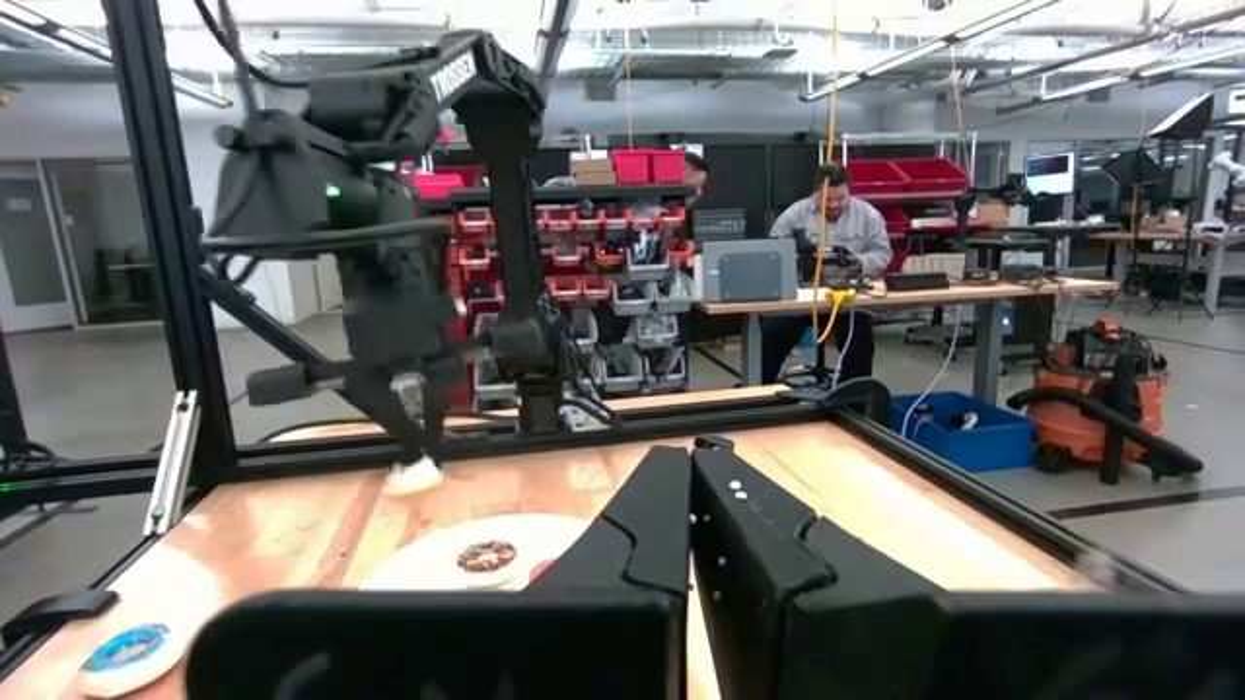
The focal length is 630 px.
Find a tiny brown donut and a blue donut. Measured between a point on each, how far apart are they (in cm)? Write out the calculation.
Tiny brown donut: pixel (487, 557), depth ≈ 47.5 cm
Blue donut: pixel (131, 648), depth ≈ 38.6 cm
Difference in the image plane ≈ 20.3 cm
Depth difference = 47.5 - 38.6 = 8.9 cm
Straight-line distance = √(difference in the image plane² + depth difference²) = √(20.3² + 8.9²) = 22.2 cm
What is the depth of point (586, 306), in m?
2.242
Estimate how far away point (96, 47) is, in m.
4.198
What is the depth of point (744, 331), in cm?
254.0
